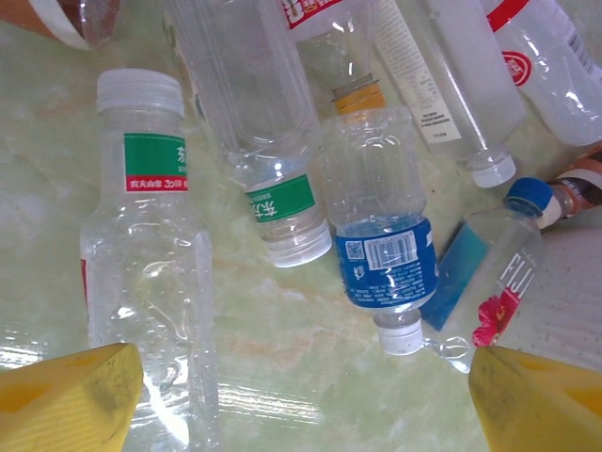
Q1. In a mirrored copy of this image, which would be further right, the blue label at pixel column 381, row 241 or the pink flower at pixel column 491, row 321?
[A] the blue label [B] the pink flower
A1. A

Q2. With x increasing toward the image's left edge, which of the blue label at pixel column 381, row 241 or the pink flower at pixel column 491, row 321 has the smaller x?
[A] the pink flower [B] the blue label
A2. A

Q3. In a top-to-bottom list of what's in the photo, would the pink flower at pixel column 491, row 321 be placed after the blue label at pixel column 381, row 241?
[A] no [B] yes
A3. B

